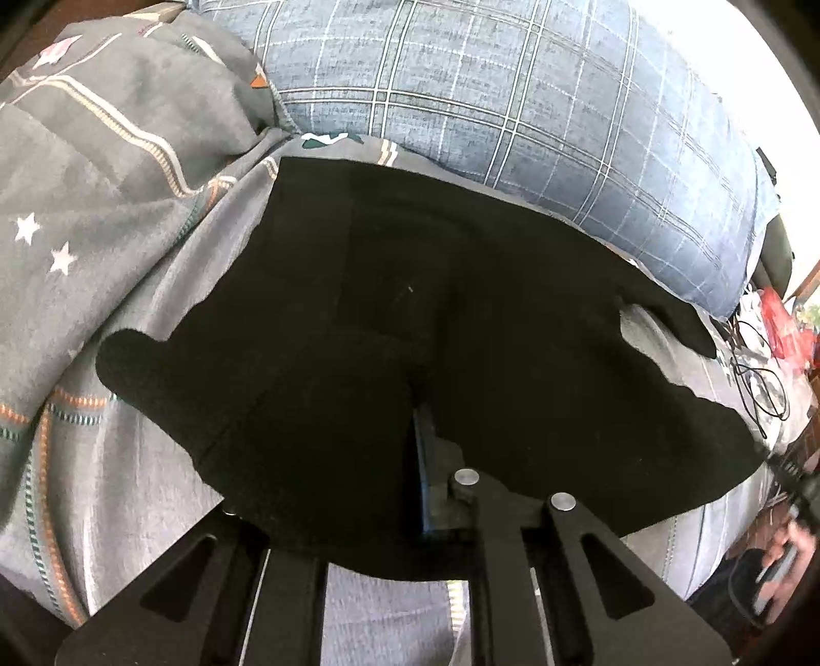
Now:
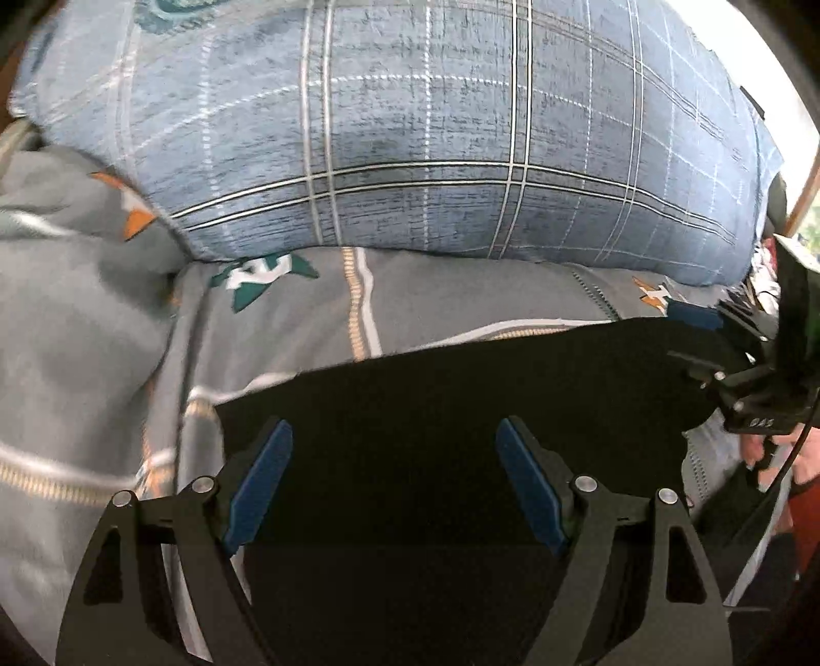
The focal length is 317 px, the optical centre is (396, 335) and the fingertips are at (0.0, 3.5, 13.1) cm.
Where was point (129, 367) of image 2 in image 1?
[226, 139]
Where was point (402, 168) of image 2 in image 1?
[433, 100]
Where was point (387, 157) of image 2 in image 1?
[426, 91]
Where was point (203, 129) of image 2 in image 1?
[320, 46]
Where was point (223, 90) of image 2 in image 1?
[340, 29]
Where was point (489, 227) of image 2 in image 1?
[486, 158]
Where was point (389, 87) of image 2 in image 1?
[437, 54]
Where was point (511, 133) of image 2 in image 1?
[509, 98]
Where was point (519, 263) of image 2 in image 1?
[505, 192]
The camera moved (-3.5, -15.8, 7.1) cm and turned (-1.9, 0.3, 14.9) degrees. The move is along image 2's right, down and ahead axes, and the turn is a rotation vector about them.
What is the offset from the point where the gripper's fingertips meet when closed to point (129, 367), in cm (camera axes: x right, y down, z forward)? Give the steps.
In image 1: (226, 139)
Lens distortion: too large to triangulate
Estimated depth ≈ 14.0 cm
Right of the camera ≈ -16.2 cm
Down from the camera ≈ 1.9 cm
Offset = (right, down, depth) − fingertips = (-16.2, 1.9, 14.0) − (0.0, 3.5, 13.1) = (-16.2, -1.6, 0.9) cm
Between the fingers? no
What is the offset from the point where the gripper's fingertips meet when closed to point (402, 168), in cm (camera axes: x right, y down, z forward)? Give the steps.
In image 1: (433, 100)
Lens distortion: too large to triangulate
Estimated depth ≈ 20.7 cm
Right of the camera ≈ 0.4 cm
Down from the camera ≈ -12.1 cm
Offset = (right, down, depth) − fingertips = (0.4, -12.1, 20.7) − (0.0, 3.5, 13.1) = (0.4, -15.6, 7.6) cm
Between the fingers? no
